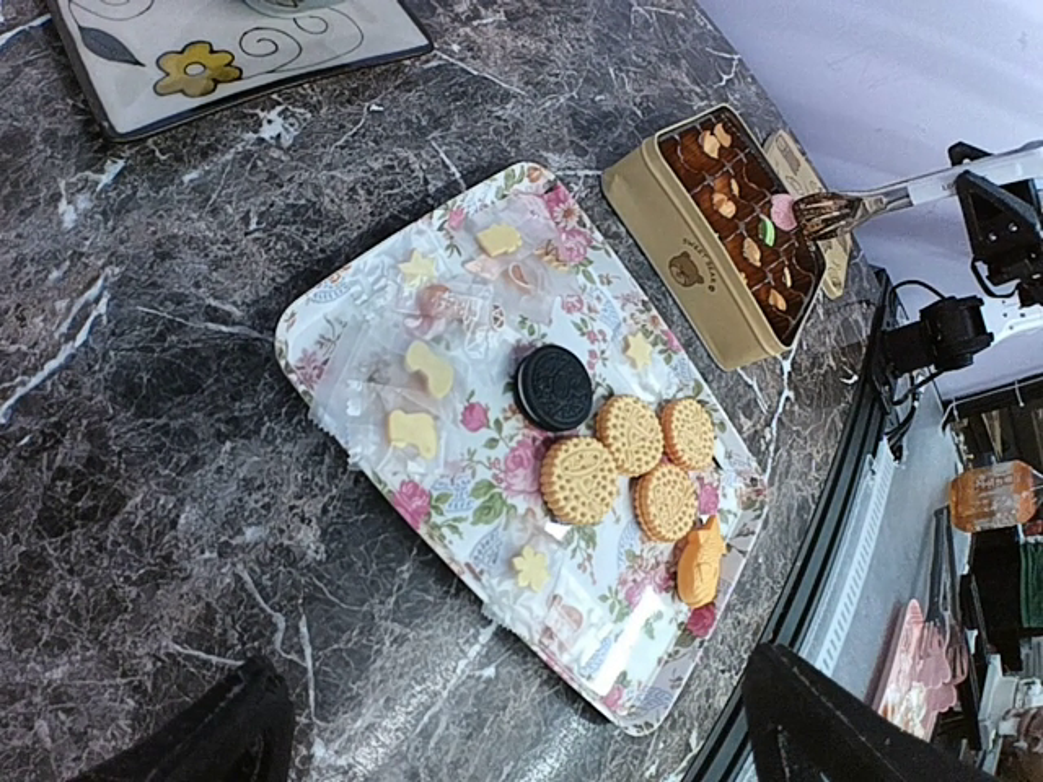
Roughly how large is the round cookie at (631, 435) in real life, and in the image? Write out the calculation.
Real size ≈ 4.8 cm
Edges: (609, 399), (652, 467)
Size in pixels = sqrt((652 - 609)^2 + (467 - 399)^2) = 80 px
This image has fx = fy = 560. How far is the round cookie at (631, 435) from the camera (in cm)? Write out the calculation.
Distance = focal length * real size / size in pixels = 560 * 4.8 / 80 = 33.6 cm
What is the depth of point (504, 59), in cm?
36.7
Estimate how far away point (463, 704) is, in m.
0.237
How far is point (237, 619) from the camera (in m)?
0.196
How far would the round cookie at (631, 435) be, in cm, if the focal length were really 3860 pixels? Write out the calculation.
Distance = focal length * real size / size in pixels = 3860 * 4.8 / 80 = 231.6 cm
